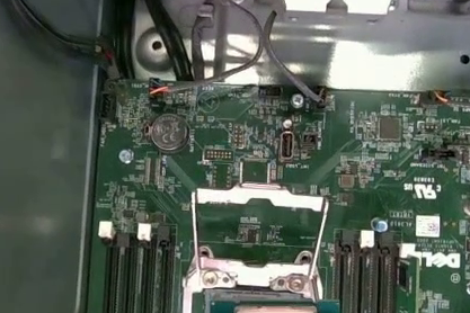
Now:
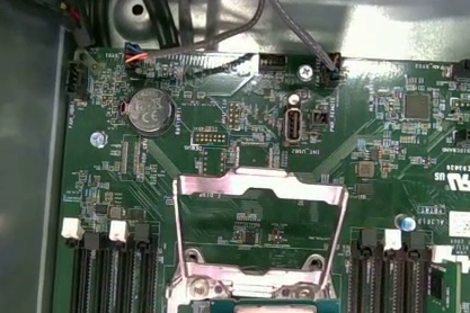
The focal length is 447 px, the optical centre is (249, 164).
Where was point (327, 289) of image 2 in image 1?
[315, 279]
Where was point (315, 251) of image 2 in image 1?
[304, 248]
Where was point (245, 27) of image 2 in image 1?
[247, 65]
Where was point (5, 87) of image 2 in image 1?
[57, 118]
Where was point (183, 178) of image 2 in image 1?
[199, 190]
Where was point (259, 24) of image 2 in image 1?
[259, 59]
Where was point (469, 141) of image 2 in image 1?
[432, 158]
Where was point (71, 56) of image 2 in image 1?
[102, 87]
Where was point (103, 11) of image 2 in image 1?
[127, 46]
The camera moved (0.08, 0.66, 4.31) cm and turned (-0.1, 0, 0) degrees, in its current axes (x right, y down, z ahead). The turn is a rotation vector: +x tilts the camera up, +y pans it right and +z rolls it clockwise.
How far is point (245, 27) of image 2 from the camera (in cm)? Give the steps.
Match in image 1: (247, 65)
Lens distortion: small
With the camera's turn undone = (247, 65) rotated by (0.1, 0, 0) degrees = (247, 64)
Parallax in y = 64 − 27 = 37 px
Pixels from centre = 64 − 164 = -100 px
Depth = (focal length × move down − pixels from centre × move ahead) ÷ parallax = (447 × 0.66 − (-100) × 4.31) ÷ 37 = (295.02 − (-431)) ÷ 37 = 726.02 ÷ 37 = 19.6 cm
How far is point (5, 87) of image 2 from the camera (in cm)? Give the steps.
Match in image 1: (57, 118)
Lens distortion: small
With the camera's turn undone = (57, 118) rotated by (0.1, 0, 0) degrees = (57, 117)
Parallax in x = 57 − 5 = 52 px
Pixels from centre = 57 − 249 = -192 px
Depth = (focal length × move right − pixels from centre × move ahead) ÷ parallax = (447 × 0.08 − (-192) × 4.31) ÷ 52 = (35.76 − (-827.52)) ÷ 52 = 863.28 ÷ 52 = 16.6 cm
